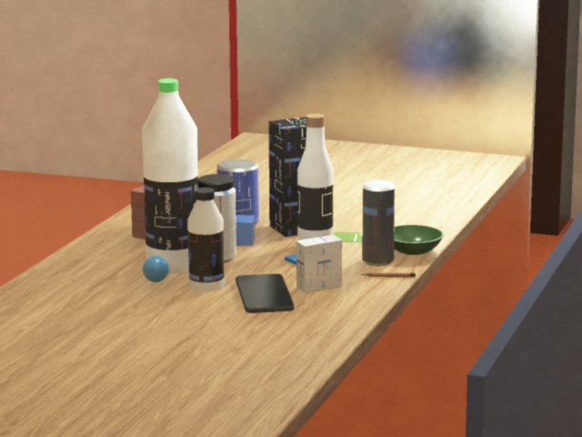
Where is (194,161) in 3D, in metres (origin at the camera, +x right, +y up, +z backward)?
(-0.156, 0.092, -2.743)

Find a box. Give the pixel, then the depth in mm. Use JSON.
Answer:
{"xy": [318, 263], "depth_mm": 2676}

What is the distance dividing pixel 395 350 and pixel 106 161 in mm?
3101

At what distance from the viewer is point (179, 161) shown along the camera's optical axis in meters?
2.720

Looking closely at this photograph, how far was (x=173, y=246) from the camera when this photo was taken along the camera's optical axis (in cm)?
275.9

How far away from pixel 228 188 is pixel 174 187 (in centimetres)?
10.4

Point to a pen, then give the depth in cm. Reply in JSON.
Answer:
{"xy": [389, 274], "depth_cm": 274.8}

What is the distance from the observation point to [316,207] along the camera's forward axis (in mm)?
2844

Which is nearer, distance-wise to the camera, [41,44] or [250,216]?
[250,216]

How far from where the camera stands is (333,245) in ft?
8.791

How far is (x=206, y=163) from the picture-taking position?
11.217ft

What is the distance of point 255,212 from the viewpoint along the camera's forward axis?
3006 millimetres

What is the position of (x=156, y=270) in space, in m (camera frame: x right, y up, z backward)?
(-0.214, -0.083, -2.709)

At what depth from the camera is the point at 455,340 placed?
3.624 meters

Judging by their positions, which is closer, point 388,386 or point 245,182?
point 245,182

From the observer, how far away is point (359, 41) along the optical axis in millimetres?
3508

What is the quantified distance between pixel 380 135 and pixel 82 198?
298.0cm

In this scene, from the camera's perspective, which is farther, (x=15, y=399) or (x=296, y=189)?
(x=296, y=189)

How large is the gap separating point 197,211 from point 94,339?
0.289m
